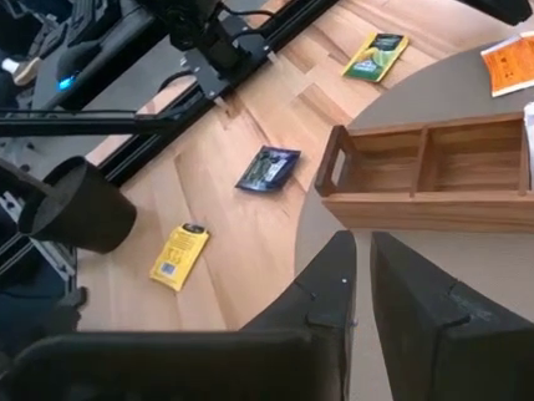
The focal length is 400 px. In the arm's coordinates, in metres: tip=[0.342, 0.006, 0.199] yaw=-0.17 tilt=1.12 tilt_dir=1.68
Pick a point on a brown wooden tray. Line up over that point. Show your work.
Brown wooden tray: at (425, 176)
Spot straight below the gripper: (508, 396)
Error right in the image ~ -0.015 m
Error up in the image ~ 0.152 m
Image right, in the arm's axes = (cos(yaw), sin(yaw)) = (cos(-0.17), sin(-0.17)) = (0.986, -0.169)
Image up, in the arm's axes = (-sin(yaw), cos(yaw)) = (0.169, 0.986)
Move = error right * image right + error up * image up = -0.015 * (0.986, -0.169) + 0.152 * (0.169, 0.986) = (0.011, 0.152) m
Target = tip + move = (0.342, 0.006) + (0.011, 0.152) = (0.353, 0.158) m
Distance to move = sqrt(0.011**2 + 0.152**2) = 0.152 m
Already lined up (within 0.02 m)? 0.152 >= 0.02, so no
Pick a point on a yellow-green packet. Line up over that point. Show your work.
Yellow-green packet: at (375, 57)
Spot straight below the gripper: (508, 396)
Error right in the image ~ -0.053 m
Error up in the image ~ 0.380 m
Image right, in the arm's axes = (cos(yaw), sin(yaw)) = (cos(-0.17), sin(-0.17)) = (0.986, -0.169)
Image up, in the arm's axes = (-sin(yaw), cos(yaw)) = (0.169, 0.986)
Move = error right * image right + error up * image up = -0.053 * (0.986, -0.169) + 0.380 * (0.169, 0.986) = (0.012, 0.384) m
Target = tip + move = (0.342, 0.006) + (0.012, 0.384) = (0.354, 0.390) m
Distance to move = sqrt(0.012**2 + 0.384**2) = 0.384 m
Already lined up (within 0.02 m)? 0.384 >= 0.02, so no
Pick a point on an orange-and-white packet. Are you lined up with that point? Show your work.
Orange-and-white packet: at (530, 59)
Spot straight below the gripper: (508, 396)
Error right in the image ~ 0.097 m
Error up in the image ~ 0.269 m
Image right, in the arm's axes = (cos(yaw), sin(yaw)) = (cos(-0.17), sin(-0.17)) = (0.986, -0.169)
Image up, in the arm's axes = (-sin(yaw), cos(yaw)) = (0.169, 0.986)
Move = error right * image right + error up * image up = 0.097 * (0.986, -0.169) + 0.269 * (0.169, 0.986) = (0.141, 0.249) m
Target = tip + move = (0.342, 0.006) + (0.141, 0.249) = (0.483, 0.255) m
Distance to move = sqrt(0.141**2 + 0.249**2) = 0.286 m
Lined up (within 0.02 m)? 0.286 >= 0.02, so no
